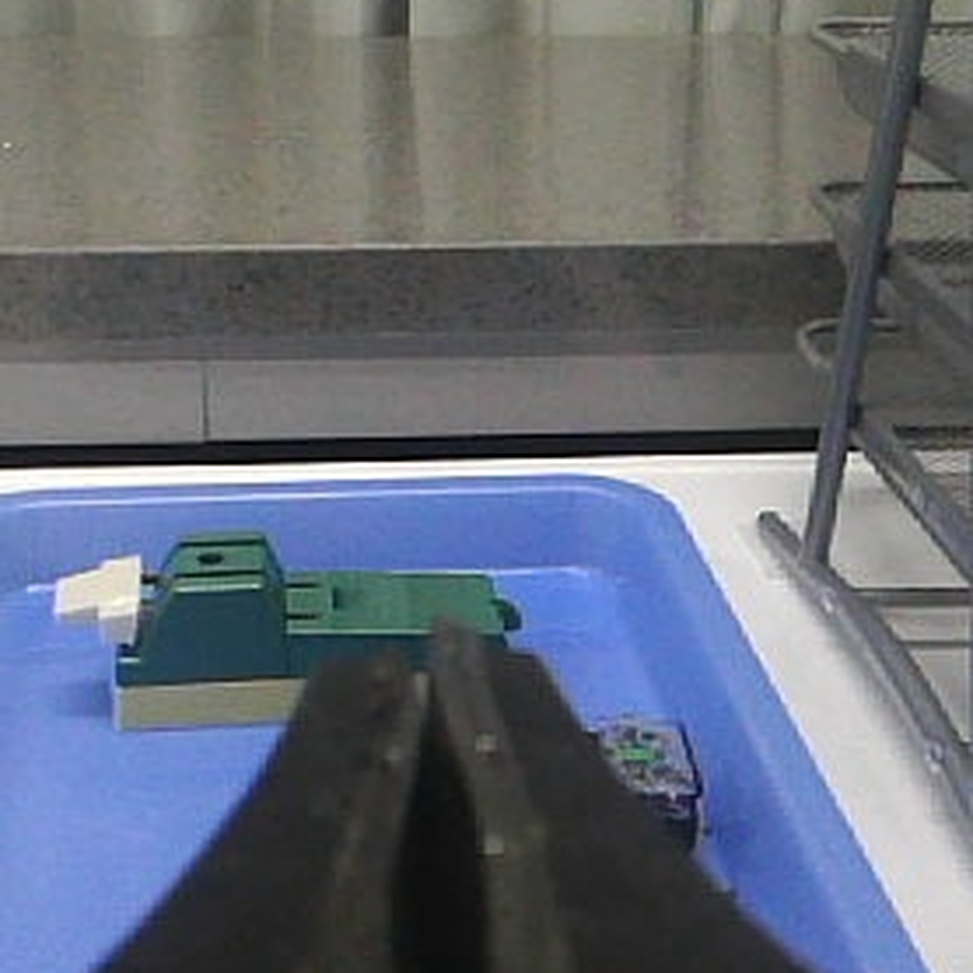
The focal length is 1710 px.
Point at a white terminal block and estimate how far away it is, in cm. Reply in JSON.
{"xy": [106, 593], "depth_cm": 52.3}
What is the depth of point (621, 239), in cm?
71.6
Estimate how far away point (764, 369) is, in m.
0.732
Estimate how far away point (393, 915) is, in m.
0.090
